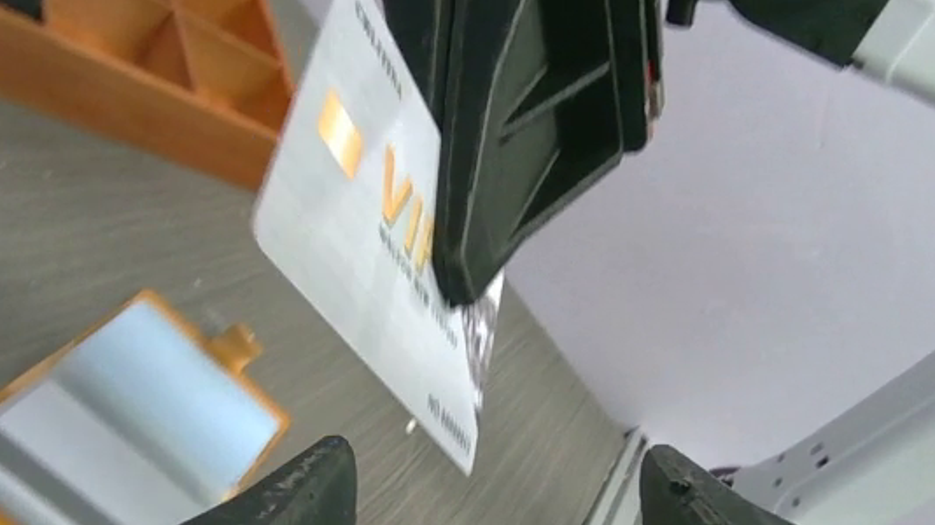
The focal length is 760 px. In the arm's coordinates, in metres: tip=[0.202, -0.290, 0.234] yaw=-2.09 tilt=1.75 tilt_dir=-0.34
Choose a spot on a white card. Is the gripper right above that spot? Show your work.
White card: at (345, 210)
Going straight down, the gripper lands: below the image
Gap right in the image ≈ -0.053 m
Gap up in the image ≈ 0.001 m
Image right, in the arm's axes = (cos(yaw), sin(yaw)) = (cos(-2.09), sin(-2.09)) = (-0.496, -0.868)
Image up, in the arm's axes = (-sin(yaw), cos(yaw)) = (0.868, -0.496)
Move = gap right × image right + gap up × image up = -0.053 × (-0.496, -0.868) + 0.001 × (0.868, -0.496) = (0.027, 0.046) m
Target = tip + move = (0.202, -0.290) + (0.027, 0.046) = (0.229, -0.244) m
Distance to move = √(0.027² + 0.046²) = 0.053 m
Lined up (within 0.02 m)? 0.053 ≥ 0.02, so no
